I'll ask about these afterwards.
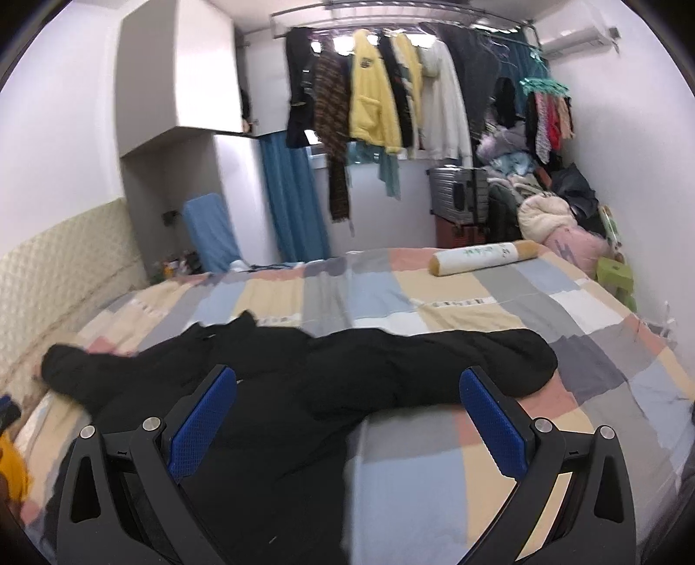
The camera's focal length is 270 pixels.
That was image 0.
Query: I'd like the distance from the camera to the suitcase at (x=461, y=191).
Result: approximately 159.1 centimeters
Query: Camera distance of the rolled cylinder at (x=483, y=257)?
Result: approximately 75.0 centimeters
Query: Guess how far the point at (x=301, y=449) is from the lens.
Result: approximately 31.0 centimeters
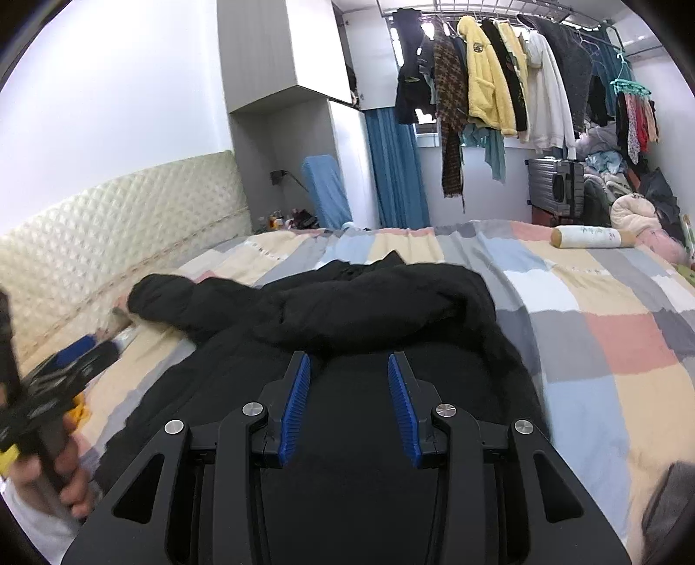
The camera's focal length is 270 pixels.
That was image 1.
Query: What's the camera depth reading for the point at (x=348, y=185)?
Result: approximately 157.5 centimeters
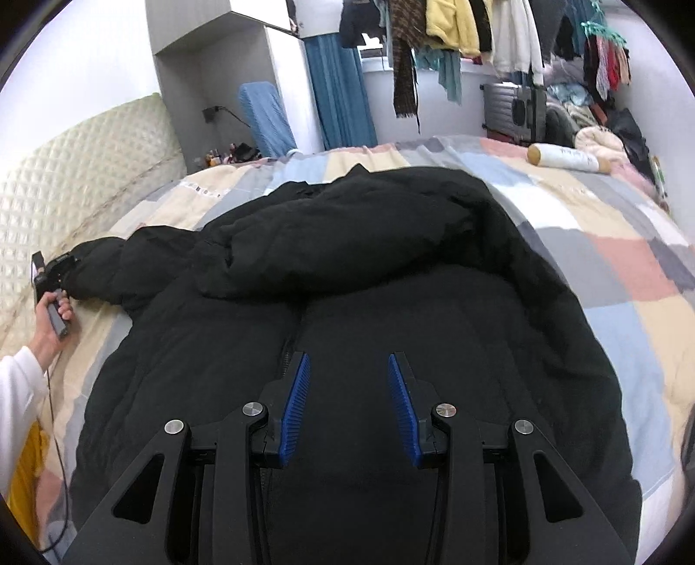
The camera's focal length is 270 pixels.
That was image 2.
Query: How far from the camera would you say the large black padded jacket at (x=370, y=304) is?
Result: approximately 24.8 centimeters
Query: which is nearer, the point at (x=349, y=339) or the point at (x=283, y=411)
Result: the point at (x=283, y=411)
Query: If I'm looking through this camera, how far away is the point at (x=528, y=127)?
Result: approximately 120.5 centimeters
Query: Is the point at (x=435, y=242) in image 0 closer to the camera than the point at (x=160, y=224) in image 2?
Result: no
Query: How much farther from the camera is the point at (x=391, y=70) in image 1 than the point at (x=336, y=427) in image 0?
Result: 123.6 centimeters
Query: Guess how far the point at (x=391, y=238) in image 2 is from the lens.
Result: approximately 24.1 centimeters
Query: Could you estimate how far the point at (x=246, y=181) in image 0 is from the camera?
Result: approximately 164.9 centimeters
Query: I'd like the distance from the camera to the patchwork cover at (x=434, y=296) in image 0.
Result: approximately 67.0 centimeters
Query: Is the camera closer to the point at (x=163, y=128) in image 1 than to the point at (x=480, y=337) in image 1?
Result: no
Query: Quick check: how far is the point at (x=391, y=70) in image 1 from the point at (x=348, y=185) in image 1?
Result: approximately 114.4 centimeters
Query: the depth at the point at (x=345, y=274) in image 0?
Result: approximately 83.9 centimeters
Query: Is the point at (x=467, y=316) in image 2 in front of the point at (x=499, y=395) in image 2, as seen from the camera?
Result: no
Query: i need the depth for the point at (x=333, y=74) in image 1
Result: approximately 126.0 centimeters
